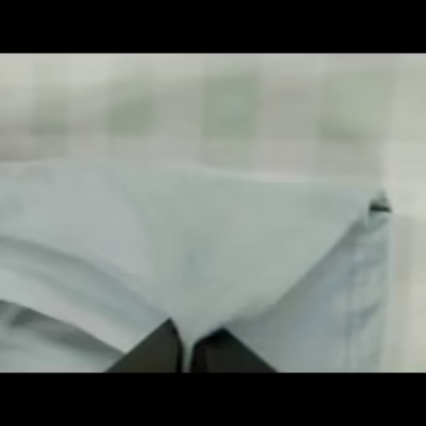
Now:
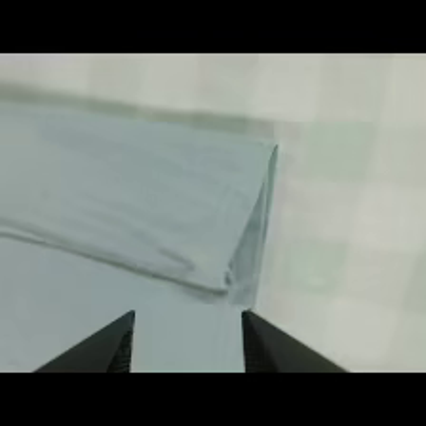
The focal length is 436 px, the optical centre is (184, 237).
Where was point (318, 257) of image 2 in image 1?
out of view
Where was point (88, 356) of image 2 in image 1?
on the gripper
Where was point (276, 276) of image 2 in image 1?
out of view
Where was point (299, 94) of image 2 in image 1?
out of view
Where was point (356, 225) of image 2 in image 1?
out of view
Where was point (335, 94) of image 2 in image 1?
out of view
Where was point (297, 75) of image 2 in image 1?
out of view
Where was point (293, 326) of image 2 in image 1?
out of view
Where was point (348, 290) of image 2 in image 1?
out of view
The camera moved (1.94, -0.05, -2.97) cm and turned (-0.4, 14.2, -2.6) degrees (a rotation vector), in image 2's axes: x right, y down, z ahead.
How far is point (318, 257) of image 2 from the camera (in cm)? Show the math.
In image 1: out of view, so can't triangulate
Depth by eye ≈ 28.9 cm
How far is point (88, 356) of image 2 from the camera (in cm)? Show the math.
In image 1: it moves with the camera, so can't triangulate
Depth by eye ≈ 14.2 cm
